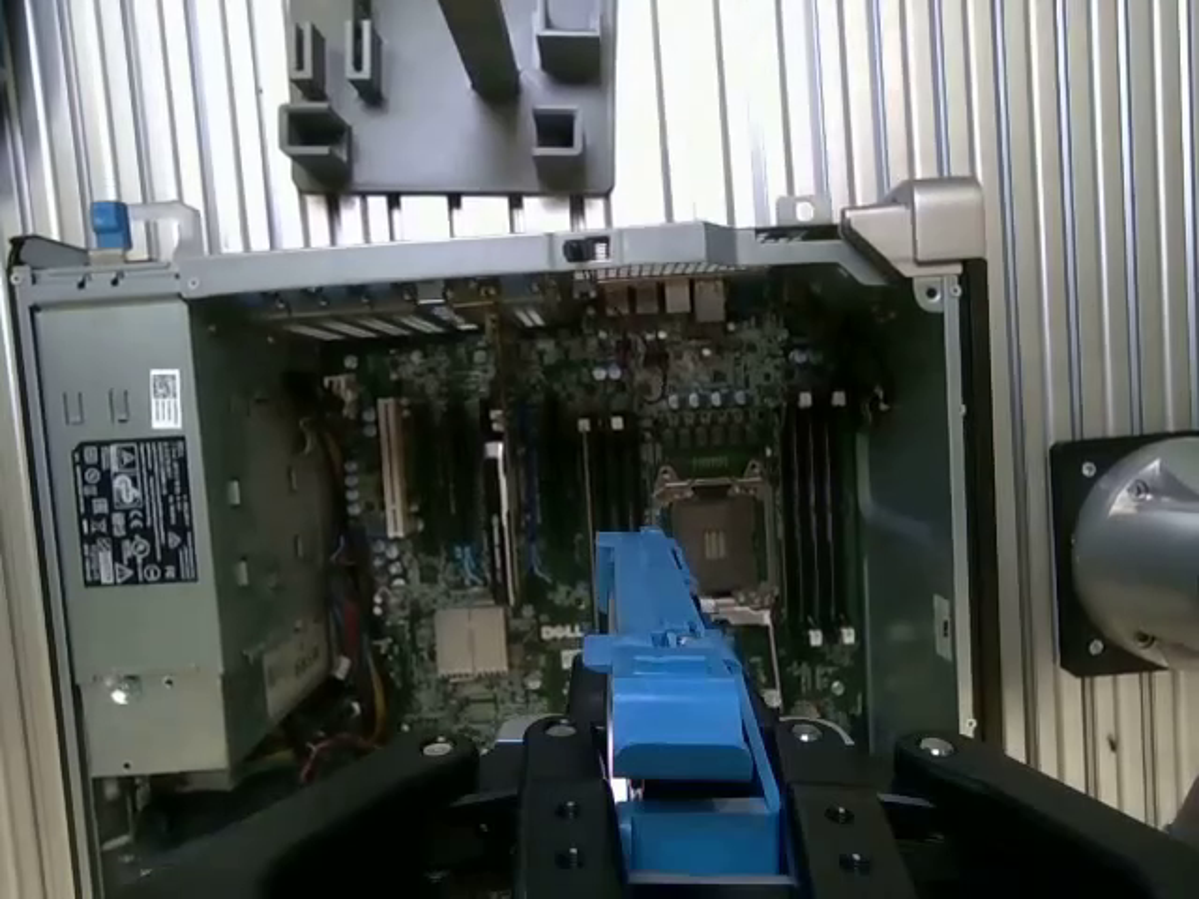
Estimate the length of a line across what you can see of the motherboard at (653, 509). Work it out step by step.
Real size ≈ 32.3 cm
Opposite edges: (345, 513), (854, 508)
Size in pixels = √((854 - 345)² + (513 - 508)²) = 509 px
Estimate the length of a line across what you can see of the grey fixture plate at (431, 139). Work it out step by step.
Real size ≈ 20.2 cm
Opposite edges: (293, 97), (613, 97)
Size in pixels = 613 - 293 = 320 px
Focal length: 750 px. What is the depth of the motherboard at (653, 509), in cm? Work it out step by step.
Distance = focal length × real size / size in pixels = 750 × 32.3 / 509 = 47.6 cm
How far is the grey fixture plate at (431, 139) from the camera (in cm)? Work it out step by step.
Distance = focal length × real size / size in pixels = 750 × 20.2 / 320 = 47.3 cm
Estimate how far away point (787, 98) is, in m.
0.47
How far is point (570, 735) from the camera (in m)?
0.12
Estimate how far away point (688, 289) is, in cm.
43.5
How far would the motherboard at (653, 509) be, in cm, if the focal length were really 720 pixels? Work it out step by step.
Distance = focal length × real size / size in pixels = 720 × 32.3 / 509 = 45.7 cm
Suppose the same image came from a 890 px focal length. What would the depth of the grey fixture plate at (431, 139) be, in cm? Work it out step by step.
Distance = focal length × real size / size in pixels = 890 × 20.2 / 320 = 56.2 cm
